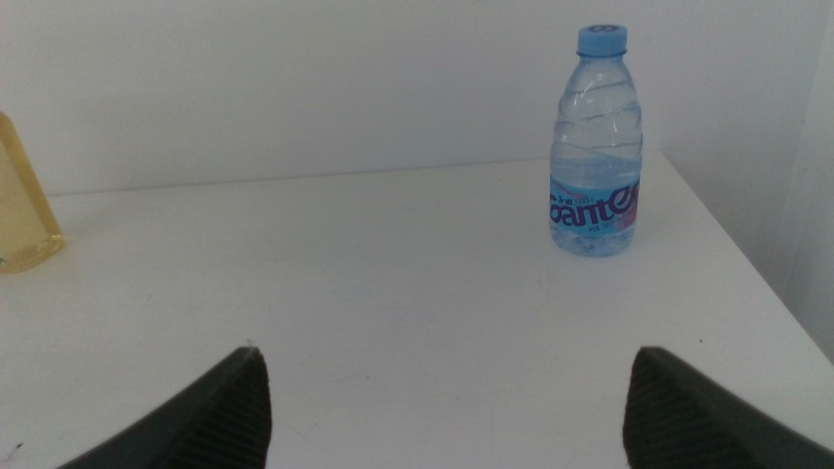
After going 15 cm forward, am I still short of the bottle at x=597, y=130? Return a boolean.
true

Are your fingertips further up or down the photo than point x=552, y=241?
The fingertips are further down in the photo.

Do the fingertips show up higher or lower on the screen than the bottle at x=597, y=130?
In the image, the fingertips appear lower than the bottle at x=597, y=130.

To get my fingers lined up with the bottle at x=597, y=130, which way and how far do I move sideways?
11.6 cm right, more or less.

